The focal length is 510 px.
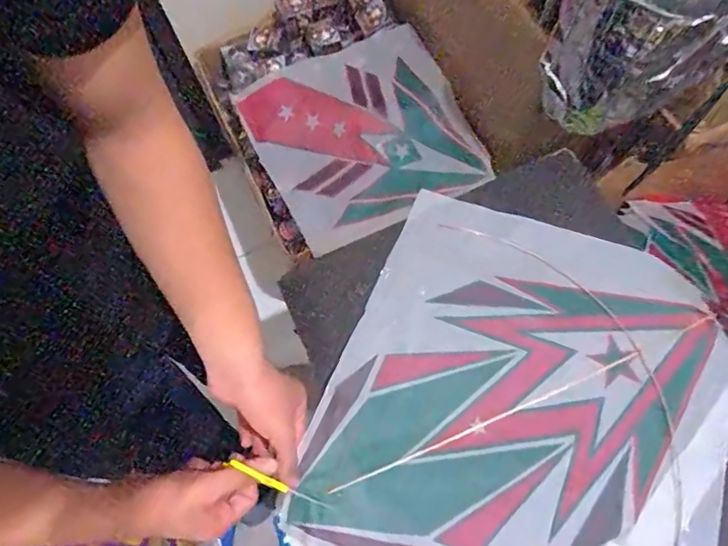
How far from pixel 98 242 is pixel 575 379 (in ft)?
1.547

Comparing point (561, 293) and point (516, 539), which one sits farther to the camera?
point (561, 293)

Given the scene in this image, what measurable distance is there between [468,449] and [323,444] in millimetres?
149

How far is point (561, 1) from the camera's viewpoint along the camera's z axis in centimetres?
64.9

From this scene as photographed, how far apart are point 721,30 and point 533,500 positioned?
1.838 feet

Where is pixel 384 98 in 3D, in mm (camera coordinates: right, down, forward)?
(39, -334, 969)

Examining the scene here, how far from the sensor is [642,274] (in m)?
0.566

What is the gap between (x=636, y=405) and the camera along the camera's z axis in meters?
0.523

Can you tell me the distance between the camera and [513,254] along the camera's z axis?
0.580 m

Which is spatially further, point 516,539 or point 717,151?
point 717,151

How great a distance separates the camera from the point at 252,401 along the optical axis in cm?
46.7

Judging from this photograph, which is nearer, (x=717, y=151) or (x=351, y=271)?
(x=351, y=271)

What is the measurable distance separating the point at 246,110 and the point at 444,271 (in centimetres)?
61.2

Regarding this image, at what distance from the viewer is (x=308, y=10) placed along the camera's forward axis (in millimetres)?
1078

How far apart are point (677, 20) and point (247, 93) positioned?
73.8 cm

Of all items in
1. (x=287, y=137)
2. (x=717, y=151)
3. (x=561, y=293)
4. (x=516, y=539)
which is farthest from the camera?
(x=717, y=151)

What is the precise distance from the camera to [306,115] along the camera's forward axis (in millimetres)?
969

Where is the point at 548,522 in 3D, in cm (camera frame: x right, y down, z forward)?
(18.0, 24.3, 49.2)

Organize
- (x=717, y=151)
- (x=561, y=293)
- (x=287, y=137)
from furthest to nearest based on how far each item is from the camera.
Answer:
1. (x=717, y=151)
2. (x=287, y=137)
3. (x=561, y=293)

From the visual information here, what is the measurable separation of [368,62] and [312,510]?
833 millimetres

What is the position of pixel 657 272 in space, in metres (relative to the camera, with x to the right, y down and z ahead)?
(0.330, 0.000, 0.567)

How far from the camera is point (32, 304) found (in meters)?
0.379

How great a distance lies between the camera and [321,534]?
1.599ft
